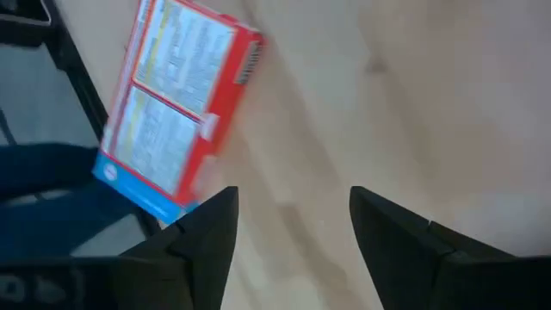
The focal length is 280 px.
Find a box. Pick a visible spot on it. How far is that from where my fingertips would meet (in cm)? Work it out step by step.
Where the fingertips would meet: at (301, 203), depth ≈ 10.9 cm
Box: at (176, 102), depth ≈ 16.9 cm
Forward = object depth - fingertip depth = 16.9 - 10.9 = 6.0 cm
Right of the fingertips ≈ -6.9 cm
Down from the fingertips ≈ -5.0 cm
Distance = √(forward² + right² + down²) = √(6.0² + (-6.9)² + (-5.0)²) = 10.4 cm
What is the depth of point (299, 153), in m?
0.17
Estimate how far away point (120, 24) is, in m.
0.20
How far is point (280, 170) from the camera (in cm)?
17.3
